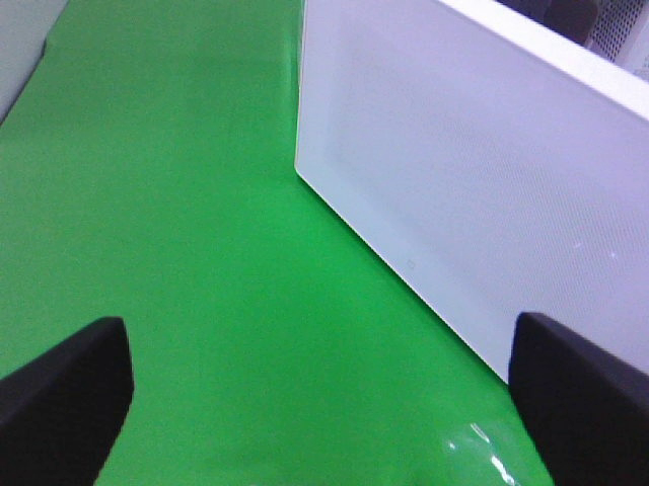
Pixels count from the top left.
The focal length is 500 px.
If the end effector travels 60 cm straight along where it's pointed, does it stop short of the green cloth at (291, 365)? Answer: no
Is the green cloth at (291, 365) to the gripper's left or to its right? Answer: Easy: left.
